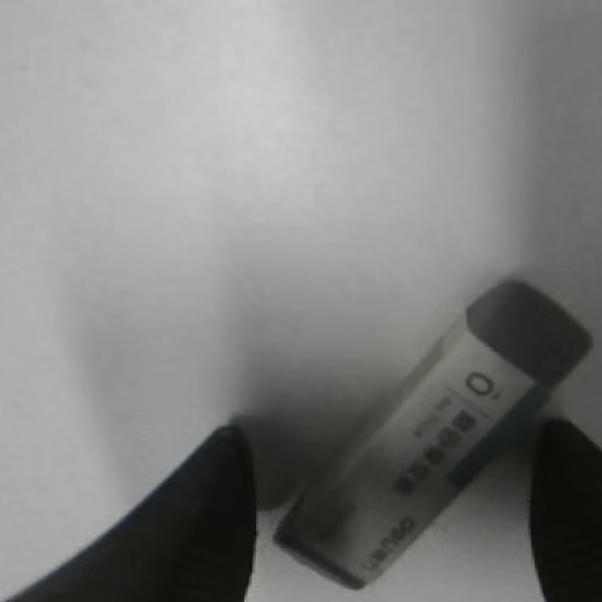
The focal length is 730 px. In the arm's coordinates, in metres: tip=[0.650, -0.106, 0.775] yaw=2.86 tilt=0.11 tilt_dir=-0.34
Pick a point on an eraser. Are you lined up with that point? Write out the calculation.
Eraser: at (437, 452)
Where the gripper would land: (398, 483)
Offset right in the image ~ 0.007 m
Offset up in the image ~ 0.009 m
Image right, in the arm's axes = (cos(yaw), sin(yaw)) = (cos(2.86), sin(2.86)) = (-0.961, 0.278)
Image up, in the arm's axes = (-sin(yaw), cos(yaw)) = (-0.278, -0.961)
Move = offset right * image right + offset up * image up = 0.007 * (-0.961, 0.278) + 0.009 * (-0.278, -0.961) = (-0.009, -0.007) m
New position = tip + move = (0.650, -0.106) + (-0.009, -0.007) = (0.641, -0.113) m
Length of the move = sqrt((-0.009)**2 + (-0.007)**2) = 0.011 m
Lined up (within 0.02 m)? 0.011 < 0.02, so yes
